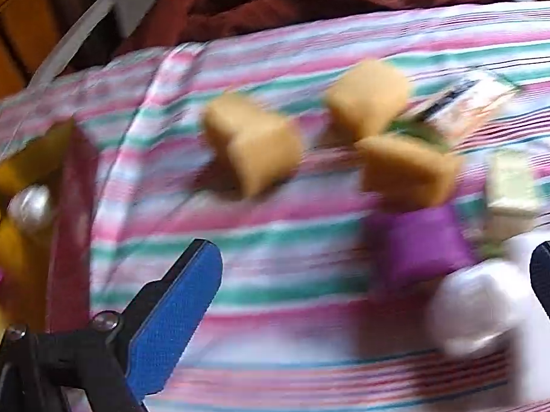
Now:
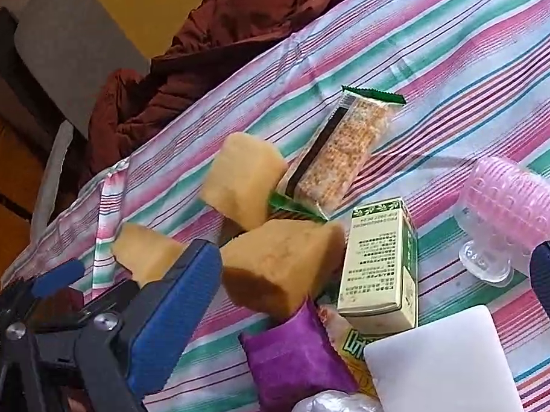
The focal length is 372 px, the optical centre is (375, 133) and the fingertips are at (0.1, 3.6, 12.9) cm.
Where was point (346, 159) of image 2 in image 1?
[471, 116]
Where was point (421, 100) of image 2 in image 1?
[529, 100]
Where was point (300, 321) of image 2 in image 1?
[439, 213]
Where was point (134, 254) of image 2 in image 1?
[239, 119]
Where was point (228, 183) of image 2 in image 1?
[367, 95]
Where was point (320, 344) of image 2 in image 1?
[457, 235]
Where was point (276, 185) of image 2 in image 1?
[399, 114]
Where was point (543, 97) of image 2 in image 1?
out of view
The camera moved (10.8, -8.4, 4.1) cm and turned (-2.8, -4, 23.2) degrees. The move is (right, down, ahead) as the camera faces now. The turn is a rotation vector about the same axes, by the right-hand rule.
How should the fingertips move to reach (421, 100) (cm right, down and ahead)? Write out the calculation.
Match in image 1: (529, 100)
Lens distortion: too large to triangulate
Estimated depth ~ 28.0 cm
Right of the camera = (x - centre x) * depth / focal length = (421 - 375) * 28.0 / 372 = 3.5 cm
Down from the camera = (y - centre y) * depth / focal length = (100 - 133) * 28.0 / 372 = -2.5 cm
Offset = (right, down, depth) - fingertips = (3.5, -2.5, 28.0) - (0.1, 3.6, 12.9) = (3.4, -6.1, 15.1) cm
Between the fingers? no
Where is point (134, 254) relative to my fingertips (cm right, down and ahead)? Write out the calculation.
Match in image 1: (239, 119)
Lens distortion: too large to triangulate
Estimated depth ~ 24.3 cm
Right of the camera ~ -19.4 cm
Down from the camera ~ 9.8 cm
Offset = (right, down, depth) - fingertips = (-19.4, 9.8, 24.3) - (0.1, 3.6, 12.9) = (-19.5, 6.2, 11.4) cm
Between the fingers? no
